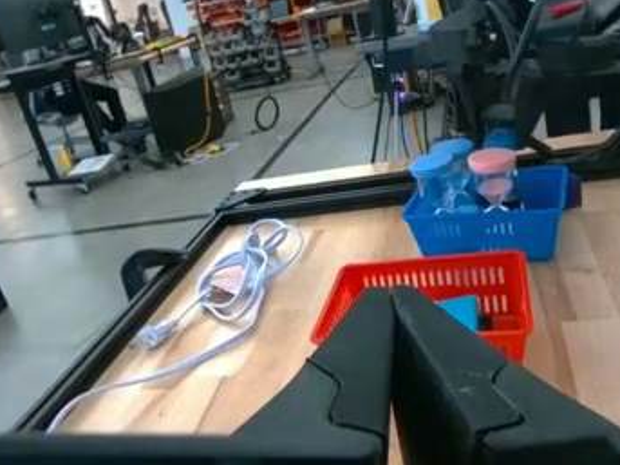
Which has more distance from the camera: the surface at <71, 246> or the surface at <235, 123>? Tell me briefly. The surface at <235, 123>, I'd say.
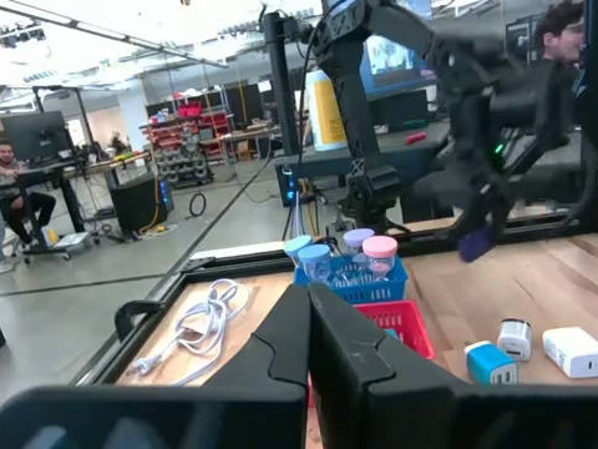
Which has more distance from the camera: the surface at <160, 35> or the surface at <432, 43>? Tell me briefly. The surface at <160, 35>, I'd say.
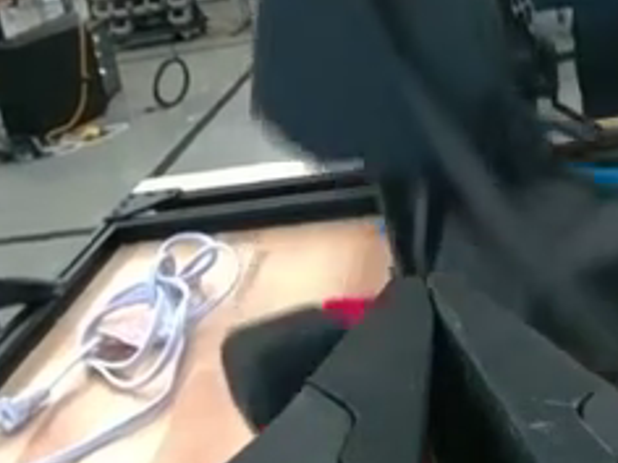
Which has more distance from the camera: the surface at <239, 153> or the surface at <223, 43>? Tell me briefly. The surface at <223, 43>, I'd say.
